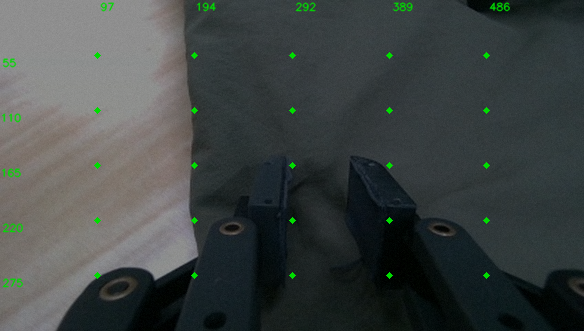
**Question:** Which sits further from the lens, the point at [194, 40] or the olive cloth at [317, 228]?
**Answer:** point at [194, 40]

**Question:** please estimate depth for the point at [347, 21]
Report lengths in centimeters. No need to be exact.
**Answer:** 16

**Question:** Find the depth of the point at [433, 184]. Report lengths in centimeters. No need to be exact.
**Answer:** 11

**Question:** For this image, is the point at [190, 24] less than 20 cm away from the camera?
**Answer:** yes

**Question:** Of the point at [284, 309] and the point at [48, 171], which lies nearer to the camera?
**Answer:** point at [284, 309]

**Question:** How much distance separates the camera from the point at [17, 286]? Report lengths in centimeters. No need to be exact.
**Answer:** 9

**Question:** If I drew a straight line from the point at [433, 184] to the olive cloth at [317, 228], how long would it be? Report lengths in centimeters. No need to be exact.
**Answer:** 5

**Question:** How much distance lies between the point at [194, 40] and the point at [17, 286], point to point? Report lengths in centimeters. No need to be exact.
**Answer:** 11

